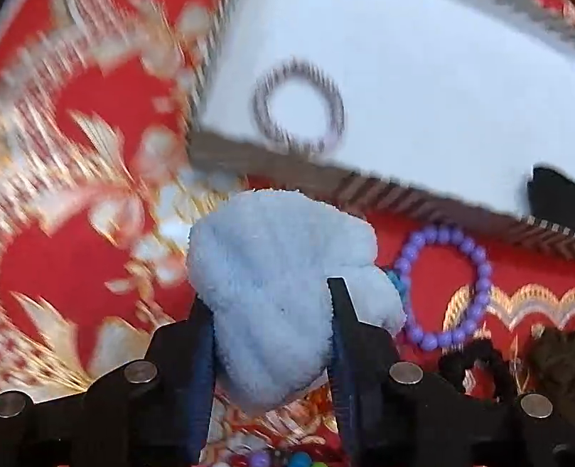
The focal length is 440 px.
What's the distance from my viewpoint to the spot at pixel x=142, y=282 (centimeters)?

Its depth is about 19.9cm.

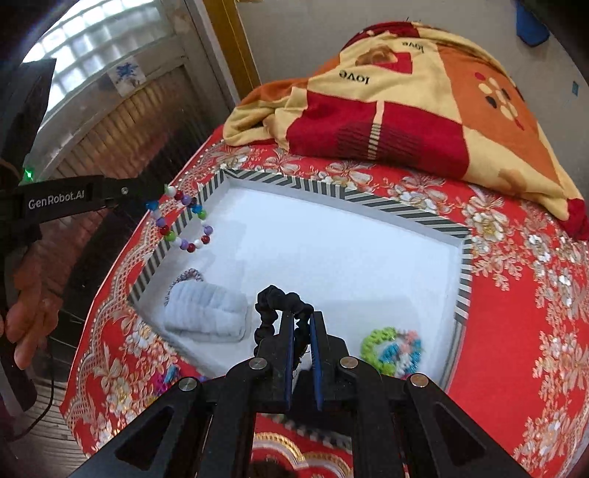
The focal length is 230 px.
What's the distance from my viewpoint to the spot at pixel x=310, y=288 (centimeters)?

Its depth is about 22.2cm.

